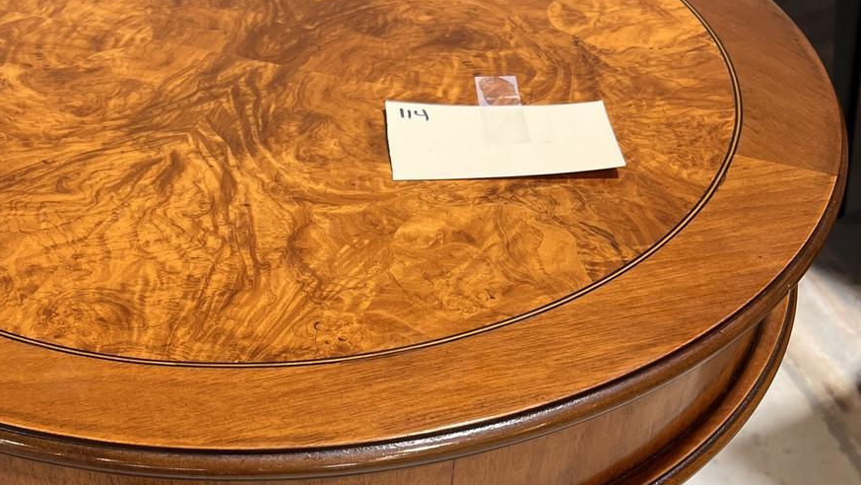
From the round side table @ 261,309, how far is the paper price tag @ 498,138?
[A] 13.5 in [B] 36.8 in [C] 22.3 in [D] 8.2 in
[D]
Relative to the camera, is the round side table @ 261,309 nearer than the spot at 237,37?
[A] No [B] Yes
[B]
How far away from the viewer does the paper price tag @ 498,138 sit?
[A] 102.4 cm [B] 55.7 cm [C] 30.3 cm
[A]
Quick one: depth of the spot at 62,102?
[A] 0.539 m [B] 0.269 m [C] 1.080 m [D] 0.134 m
[C]
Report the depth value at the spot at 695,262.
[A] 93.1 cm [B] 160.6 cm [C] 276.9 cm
[A]
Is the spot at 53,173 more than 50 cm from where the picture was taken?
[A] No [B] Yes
[B]
